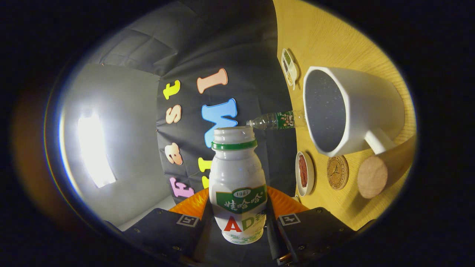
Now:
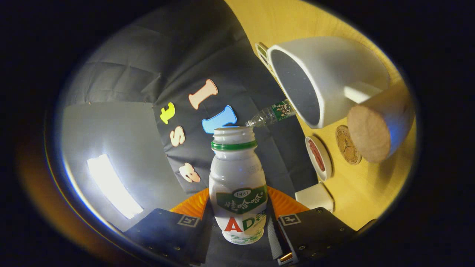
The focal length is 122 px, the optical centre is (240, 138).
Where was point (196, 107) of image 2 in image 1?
[201, 91]
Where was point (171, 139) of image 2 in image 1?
[166, 116]
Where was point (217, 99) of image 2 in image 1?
[224, 90]
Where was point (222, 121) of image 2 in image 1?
[222, 111]
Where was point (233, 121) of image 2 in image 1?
[233, 114]
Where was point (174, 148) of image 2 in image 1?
[167, 125]
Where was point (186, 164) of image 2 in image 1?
[173, 144]
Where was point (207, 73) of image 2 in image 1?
[223, 62]
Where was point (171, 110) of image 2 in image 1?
[176, 88]
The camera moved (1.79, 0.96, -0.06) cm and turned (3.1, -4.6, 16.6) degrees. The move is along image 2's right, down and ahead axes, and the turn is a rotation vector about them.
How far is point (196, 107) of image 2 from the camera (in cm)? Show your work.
Same point in image 1: (201, 91)
Lens distortion: too large to triangulate
Depth by eye ≈ 94.6 cm
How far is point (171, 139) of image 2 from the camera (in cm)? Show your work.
Same point in image 1: (166, 116)
Lens distortion: too large to triangulate
Depth by eye ≈ 111.8 cm
